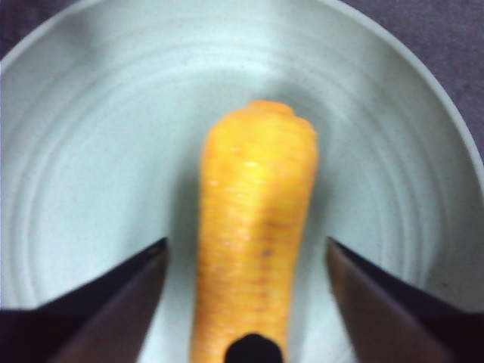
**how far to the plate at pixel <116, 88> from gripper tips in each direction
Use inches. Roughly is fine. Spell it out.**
two inches to the left, two inches up, one inch forward

